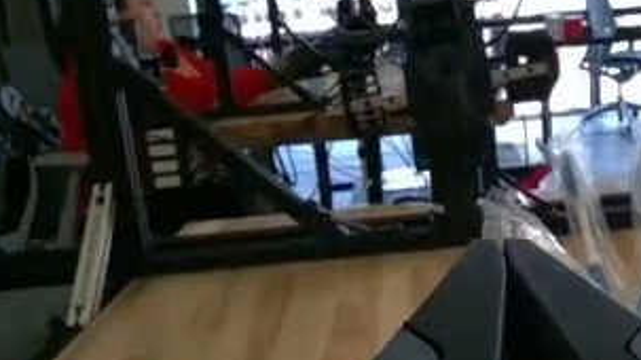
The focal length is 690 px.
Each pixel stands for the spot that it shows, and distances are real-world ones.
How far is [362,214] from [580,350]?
2.442ft

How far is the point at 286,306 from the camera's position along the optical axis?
25.86 inches

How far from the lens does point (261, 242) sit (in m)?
0.787

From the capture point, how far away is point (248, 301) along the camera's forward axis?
681 millimetres

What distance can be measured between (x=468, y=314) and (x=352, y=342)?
0.507 metres

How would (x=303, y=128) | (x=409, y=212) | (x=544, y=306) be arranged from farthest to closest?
(x=303, y=128) → (x=409, y=212) → (x=544, y=306)

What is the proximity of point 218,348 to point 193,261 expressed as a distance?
0.199 m

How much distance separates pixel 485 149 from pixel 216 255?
1.020 feet

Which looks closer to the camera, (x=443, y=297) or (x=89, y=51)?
(x=443, y=297)

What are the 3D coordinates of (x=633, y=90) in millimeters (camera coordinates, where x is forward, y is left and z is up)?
(4312, -2087, 600)

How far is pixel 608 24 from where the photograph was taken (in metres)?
4.249

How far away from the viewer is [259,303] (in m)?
0.671

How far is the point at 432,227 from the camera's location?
0.744 meters

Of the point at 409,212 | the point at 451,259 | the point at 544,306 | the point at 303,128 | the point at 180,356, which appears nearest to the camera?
the point at 544,306

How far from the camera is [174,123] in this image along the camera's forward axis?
74.7 centimetres

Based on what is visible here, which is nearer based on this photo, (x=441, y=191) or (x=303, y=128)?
(x=441, y=191)

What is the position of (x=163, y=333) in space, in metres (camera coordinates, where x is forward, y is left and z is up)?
(0.638, 0.132, -0.133)

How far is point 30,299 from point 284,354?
1.065 ft

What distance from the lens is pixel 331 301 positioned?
65.2cm

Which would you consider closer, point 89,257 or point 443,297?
point 443,297

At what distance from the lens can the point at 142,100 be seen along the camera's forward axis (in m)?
0.744

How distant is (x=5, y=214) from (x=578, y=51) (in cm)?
404.3

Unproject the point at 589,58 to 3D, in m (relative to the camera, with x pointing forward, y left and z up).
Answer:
(4.293, -1.764, 0.802)
